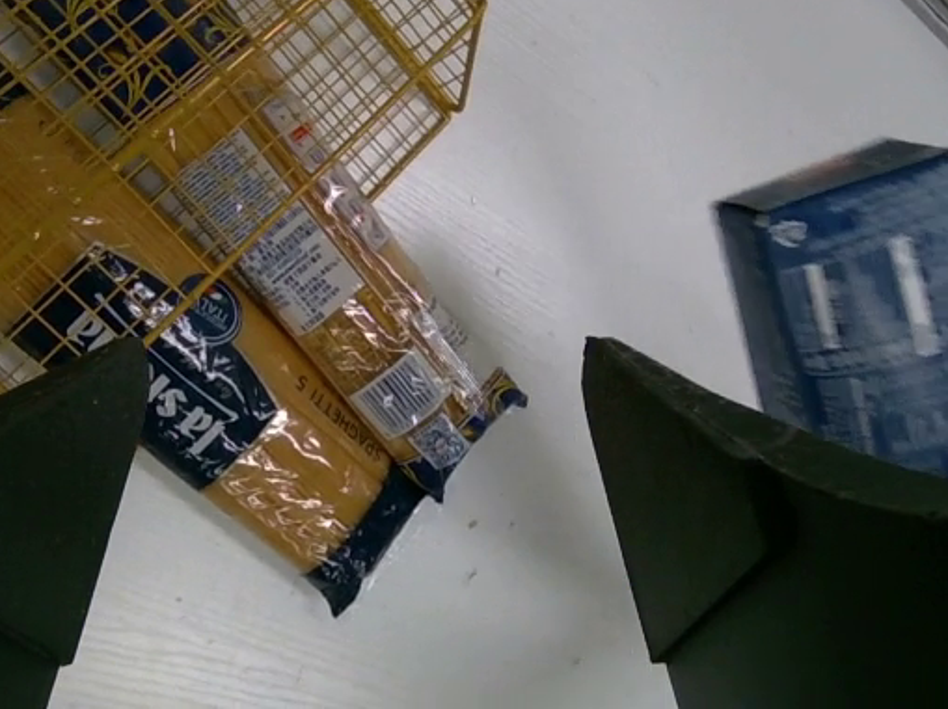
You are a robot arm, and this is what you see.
**Question:** If you kept only the pixel columns with index below width / 2, would the dark label located at x=211, y=406 still be visible?
**Answer:** yes

**Question:** In a sideways sweep starting at the far right edge of the camera view, does the gripper line up with the dark label located at x=211, y=406 after or before its current spot?
**Answer:** after

**Question:** If this photo were printed on thin paper and viewed from the printed side, on which side would the blue box located at x=844, y=252 be: right or left?
**Answer:** right

